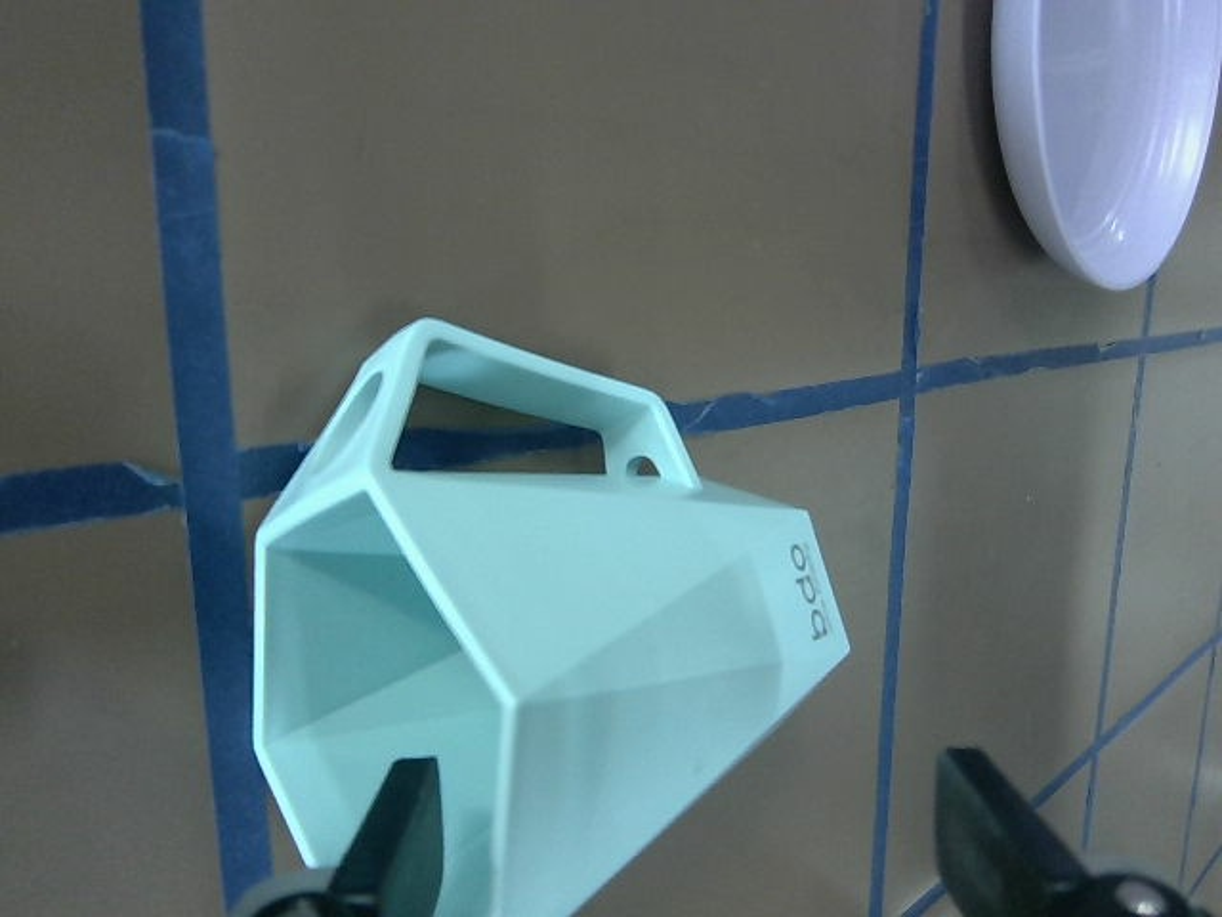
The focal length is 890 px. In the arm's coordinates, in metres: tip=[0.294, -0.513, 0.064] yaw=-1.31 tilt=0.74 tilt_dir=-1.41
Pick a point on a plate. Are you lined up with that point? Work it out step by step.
Plate: pixel (1104, 85)
Where the gripper would land if lowered vertically: (684, 779)
Gap right in the image ≈ 0.331 m
Gap up in the image ≈ 0.174 m
Image right, in the arm's axes = (cos(yaw), sin(yaw)) = (cos(-1.31), sin(-1.31)) = (0.258, -0.966)
Image up, in the arm's axes = (-sin(yaw), cos(yaw)) = (0.966, 0.258)
Move = gap right × image right + gap up × image up = 0.331 × (0.258, -0.966) + 0.174 × (0.966, 0.258) = (0.253, -0.275) m
New position = tip + move = (0.294, -0.513) + (0.253, -0.275) = (0.547, -0.788) m
Length of the move = √(0.253² + (-0.275)²) = 0.374 m
Lined up (within 0.02 m)? 0.374 ≥ 0.02, so no
